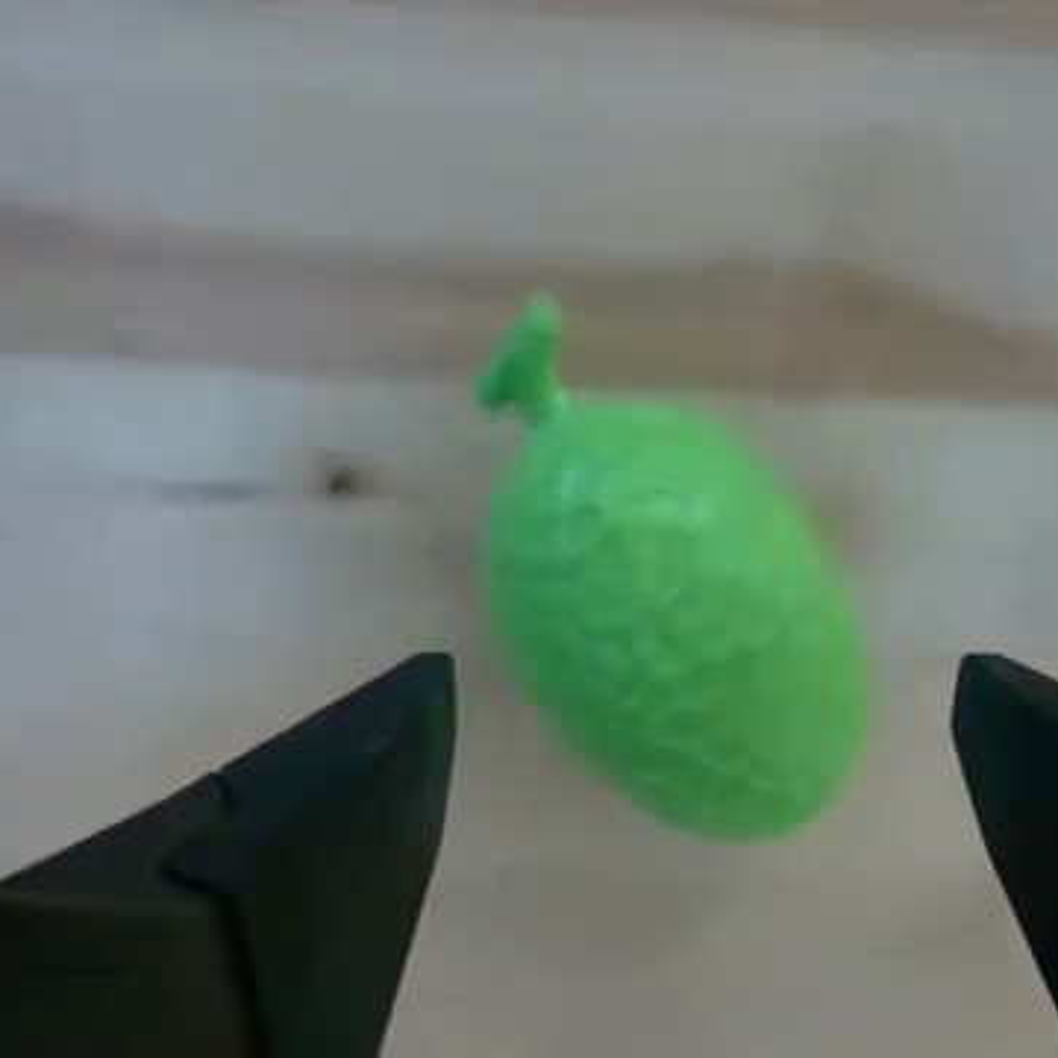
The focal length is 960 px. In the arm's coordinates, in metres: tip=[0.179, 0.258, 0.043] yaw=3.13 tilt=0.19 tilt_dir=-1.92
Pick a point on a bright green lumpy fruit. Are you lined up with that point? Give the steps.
Bright green lumpy fruit: pixel (677, 612)
Going straight down, the gripper lands at: (703, 652)
Gap right in the picture ≈ -0.003 m
Gap up in the picture ≈ 0.005 m
Picture right, in the arm's axes = (cos(yaw), sin(yaw)) = (cos(3.13), sin(3.13)) = (-1.000, 0.012)
Picture up, in the arm's axes = (-sin(yaw), cos(yaw)) = (-0.012, -1.000)
Move = gap right × picture right + gap up × picture up = -0.003 × (-1.000, 0.012) + 0.005 × (-0.012, -1.000) = (0.003, -0.005) m
Goal = tip + move = (0.179, 0.258) + (0.003, -0.005) = (0.182, 0.253) m
Length of the move = √(0.003² + (-0.005)²) = 0.006 m
Lined up (within 0.02 m)? 0.006 < 0.02, so yes
